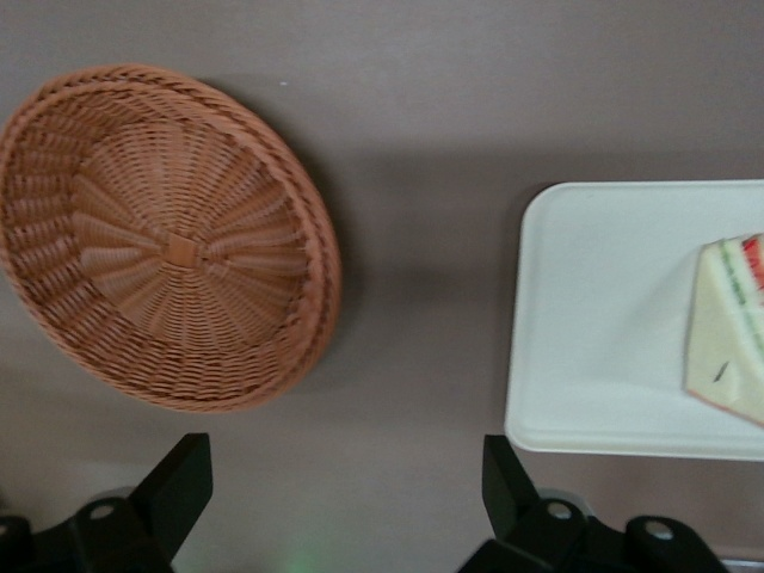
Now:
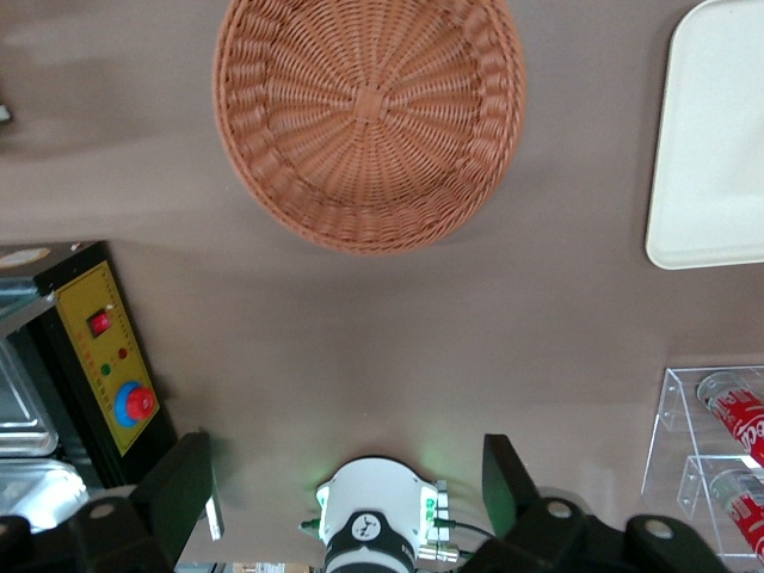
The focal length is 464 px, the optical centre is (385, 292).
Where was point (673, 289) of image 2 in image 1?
[542, 465]
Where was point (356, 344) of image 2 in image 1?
hidden
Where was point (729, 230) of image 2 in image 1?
[601, 415]
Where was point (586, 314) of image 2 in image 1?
[447, 478]
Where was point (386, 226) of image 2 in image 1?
[209, 379]
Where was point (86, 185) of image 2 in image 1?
out of view
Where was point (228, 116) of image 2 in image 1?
[10, 253]
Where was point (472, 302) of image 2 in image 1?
[320, 452]
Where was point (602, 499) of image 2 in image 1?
out of view
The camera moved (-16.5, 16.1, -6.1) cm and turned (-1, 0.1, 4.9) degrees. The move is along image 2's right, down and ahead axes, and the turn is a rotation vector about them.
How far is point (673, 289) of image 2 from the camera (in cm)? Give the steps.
Same point in image 1: (542, 465)
Lens distortion: small
Corrected for the turn = (542, 465) rotated by (1, -0.1, -4.9) degrees = (554, 442)
Shift in y = 442 − 289 = 153 px
Pixels from centre = 442 − 292 = 150 px
Depth = (focal length × move down − pixels from centre × move ahead) / shift = (464 × 16.1 − 150 × (-6.1)) / 153 = (7470.4 − (-915)) / 153 = 8385.4 / 153 = 54.8 cm
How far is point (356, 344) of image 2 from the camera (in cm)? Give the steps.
Same point in image 1: hidden, so can't triangulate
Estimated depth ≈ 61.3 cm
